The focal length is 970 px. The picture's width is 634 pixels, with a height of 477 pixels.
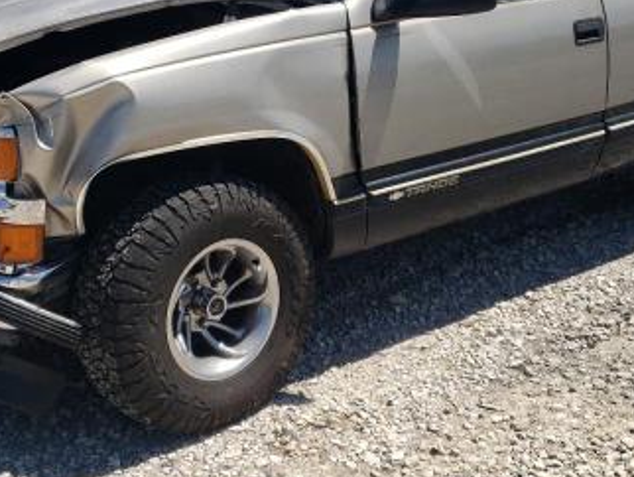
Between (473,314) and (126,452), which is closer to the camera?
(126,452)

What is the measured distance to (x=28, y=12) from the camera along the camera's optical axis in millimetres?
3109

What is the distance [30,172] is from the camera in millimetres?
2884

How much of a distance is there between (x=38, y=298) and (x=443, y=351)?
1.77 metres

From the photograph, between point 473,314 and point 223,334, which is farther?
point 473,314

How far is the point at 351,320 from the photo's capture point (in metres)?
4.40

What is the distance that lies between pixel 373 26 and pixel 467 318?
150 cm

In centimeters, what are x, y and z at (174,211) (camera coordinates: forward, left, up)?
(312, 46, 9)

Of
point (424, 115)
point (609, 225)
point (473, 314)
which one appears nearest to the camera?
point (424, 115)

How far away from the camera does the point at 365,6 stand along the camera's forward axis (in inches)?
138

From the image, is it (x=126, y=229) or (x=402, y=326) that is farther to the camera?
(x=402, y=326)

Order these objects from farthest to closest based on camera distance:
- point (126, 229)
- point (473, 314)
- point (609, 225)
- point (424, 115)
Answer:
point (609, 225) > point (473, 314) > point (424, 115) > point (126, 229)

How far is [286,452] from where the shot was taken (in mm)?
3366

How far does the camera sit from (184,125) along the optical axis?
307cm

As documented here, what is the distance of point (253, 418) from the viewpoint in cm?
357

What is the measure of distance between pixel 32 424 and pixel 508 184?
2.15 meters

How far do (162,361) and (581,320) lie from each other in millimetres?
2038

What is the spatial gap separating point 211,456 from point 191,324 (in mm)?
448

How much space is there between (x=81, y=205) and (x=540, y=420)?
178 cm

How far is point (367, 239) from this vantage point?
373 centimetres

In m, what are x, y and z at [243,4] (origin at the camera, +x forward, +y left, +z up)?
(3.44, 0.26, 0.84)

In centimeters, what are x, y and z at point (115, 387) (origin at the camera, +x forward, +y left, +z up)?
(315, 65, -48)

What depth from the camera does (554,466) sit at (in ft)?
10.6
